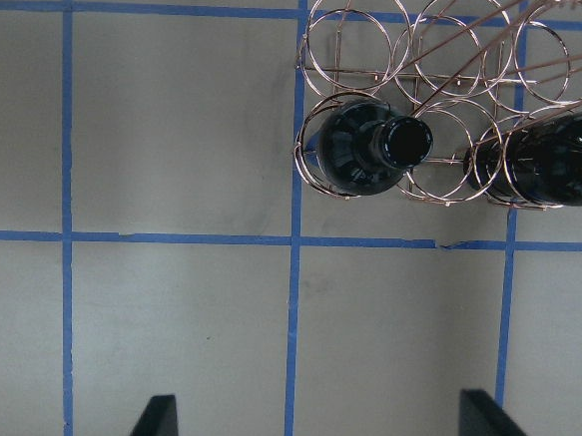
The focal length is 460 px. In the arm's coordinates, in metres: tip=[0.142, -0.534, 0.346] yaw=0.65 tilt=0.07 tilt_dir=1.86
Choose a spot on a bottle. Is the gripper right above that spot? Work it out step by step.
Bottle: pixel (552, 156)
Where the gripper would land: (285, 277)
Error right in the picture ≈ 0.198 m
Error up in the picture ≈ 0.108 m
Picture right, in the arm's axes = (cos(yaw), sin(yaw)) = (cos(0.65), sin(0.65)) = (0.796, 0.605)
Picture up, in the arm's axes = (-sin(yaw), cos(yaw)) = (-0.605, 0.796)
Move = error right * picture right + error up * picture up = 0.198 * (0.796, 0.605) + 0.108 * (-0.605, 0.796) = (0.092, 0.206) m
Goal = tip + move = (0.142, -0.534) + (0.092, 0.206) = (0.234, -0.328) m
Length of the move = sqrt(0.092^2 + 0.206^2) = 0.226 m
Lined up (within 0.02 m)? 0.226 >= 0.02, so no
